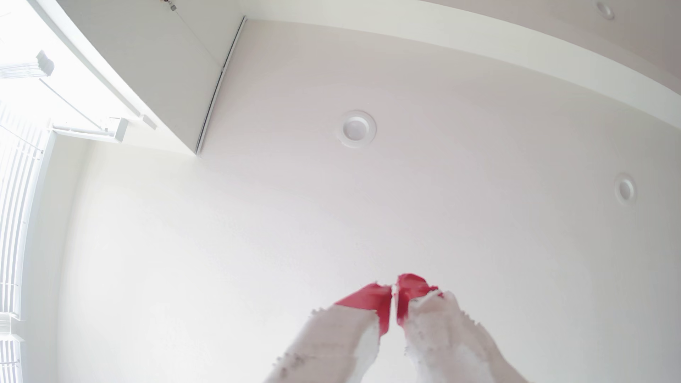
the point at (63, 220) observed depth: 1.71 metres
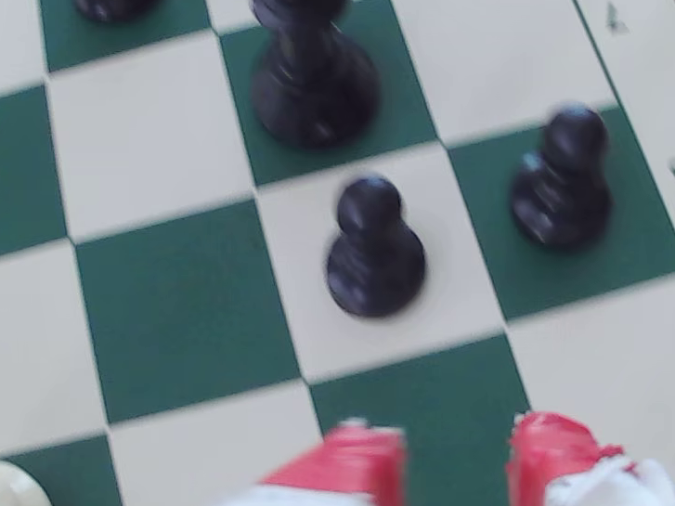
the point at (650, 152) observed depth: 0.22 metres
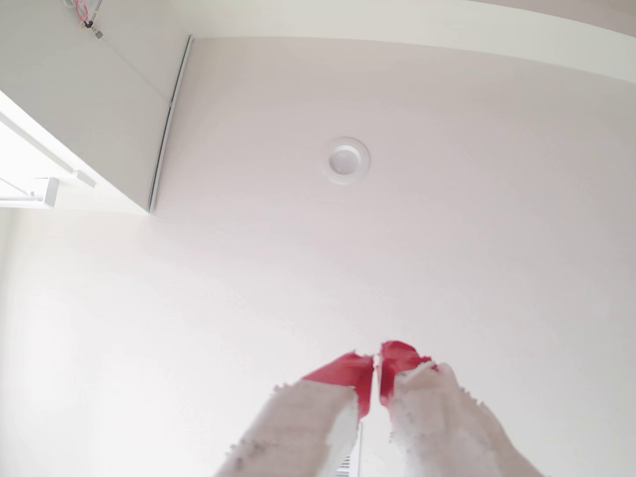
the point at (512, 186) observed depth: 1.56 metres
